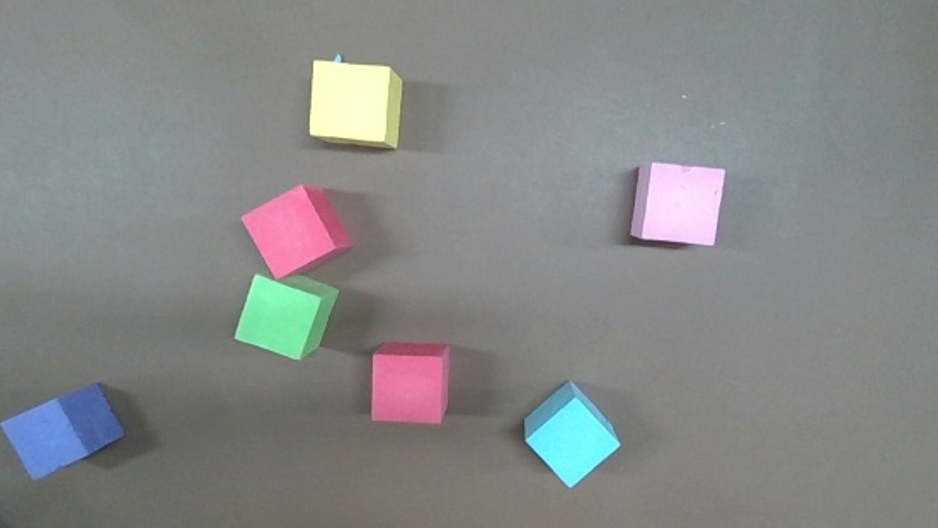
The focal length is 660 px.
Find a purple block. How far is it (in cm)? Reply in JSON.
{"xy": [74, 424], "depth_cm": 57.8}
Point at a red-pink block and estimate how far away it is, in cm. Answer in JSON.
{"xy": [297, 229], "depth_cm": 54.5}
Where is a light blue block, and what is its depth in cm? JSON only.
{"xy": [569, 431], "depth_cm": 56.2}
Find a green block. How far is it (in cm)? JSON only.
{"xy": [285, 314], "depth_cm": 55.6}
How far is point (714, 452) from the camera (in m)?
0.62
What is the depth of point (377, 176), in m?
0.59
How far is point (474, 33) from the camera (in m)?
0.57
